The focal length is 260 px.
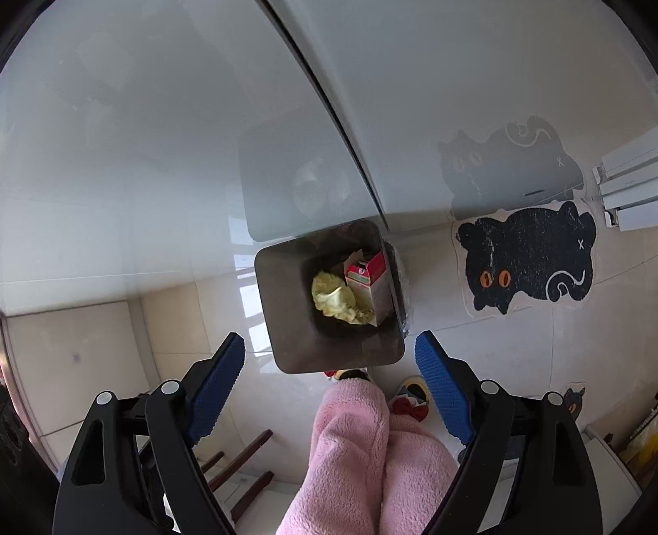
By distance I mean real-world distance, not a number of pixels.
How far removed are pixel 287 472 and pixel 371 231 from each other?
40.47 inches

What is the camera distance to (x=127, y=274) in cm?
33.0

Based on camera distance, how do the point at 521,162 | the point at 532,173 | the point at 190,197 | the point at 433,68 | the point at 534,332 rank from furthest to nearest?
the point at 534,332 → the point at 532,173 → the point at 521,162 → the point at 190,197 → the point at 433,68

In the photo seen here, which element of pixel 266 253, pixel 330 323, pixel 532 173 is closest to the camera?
pixel 532 173

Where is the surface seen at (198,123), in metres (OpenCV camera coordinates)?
(-0.048, -0.053, 0.075)

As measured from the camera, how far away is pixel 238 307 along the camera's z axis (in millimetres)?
808

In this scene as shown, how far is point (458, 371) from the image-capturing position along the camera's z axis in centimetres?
7.6

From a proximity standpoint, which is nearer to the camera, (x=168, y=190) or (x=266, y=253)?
(x=168, y=190)

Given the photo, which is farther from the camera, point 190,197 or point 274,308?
point 274,308

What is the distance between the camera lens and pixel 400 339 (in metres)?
0.323

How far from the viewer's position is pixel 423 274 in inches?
25.61

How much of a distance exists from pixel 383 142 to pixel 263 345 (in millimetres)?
776

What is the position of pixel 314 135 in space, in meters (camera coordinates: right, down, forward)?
(-0.007, -0.061, 0.108)

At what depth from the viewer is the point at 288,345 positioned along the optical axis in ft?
1.281

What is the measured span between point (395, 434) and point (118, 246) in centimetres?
61.2

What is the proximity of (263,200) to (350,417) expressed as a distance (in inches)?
19.73

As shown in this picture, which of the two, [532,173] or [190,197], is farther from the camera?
[532,173]

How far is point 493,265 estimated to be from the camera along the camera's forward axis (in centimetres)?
59.3

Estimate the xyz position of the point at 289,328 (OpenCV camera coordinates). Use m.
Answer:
(-0.064, 0.099, 0.403)

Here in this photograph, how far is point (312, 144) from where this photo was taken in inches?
4.56

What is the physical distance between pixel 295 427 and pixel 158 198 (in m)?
0.888

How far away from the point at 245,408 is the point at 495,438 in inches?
39.10

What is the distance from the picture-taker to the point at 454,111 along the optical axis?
97mm
